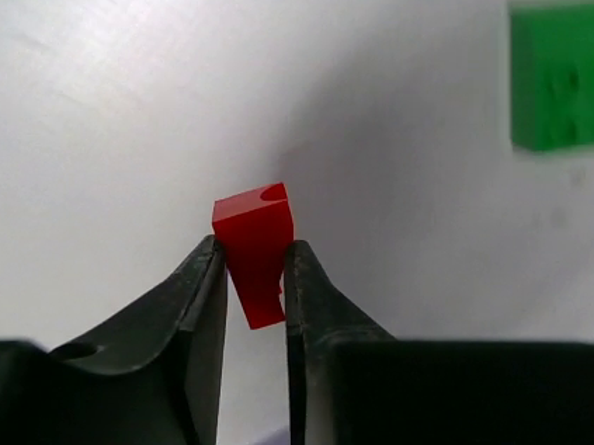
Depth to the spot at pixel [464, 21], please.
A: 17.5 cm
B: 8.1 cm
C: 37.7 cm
A
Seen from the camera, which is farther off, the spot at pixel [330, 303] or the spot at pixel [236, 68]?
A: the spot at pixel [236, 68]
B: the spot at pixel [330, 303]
A
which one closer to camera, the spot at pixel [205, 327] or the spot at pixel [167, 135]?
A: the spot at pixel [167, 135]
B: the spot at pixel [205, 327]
B
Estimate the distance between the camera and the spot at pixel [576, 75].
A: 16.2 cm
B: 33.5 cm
A
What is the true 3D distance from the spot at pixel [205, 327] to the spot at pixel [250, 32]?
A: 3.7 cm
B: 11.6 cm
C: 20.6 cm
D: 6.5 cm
B
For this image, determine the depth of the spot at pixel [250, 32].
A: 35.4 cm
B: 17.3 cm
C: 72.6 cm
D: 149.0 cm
B
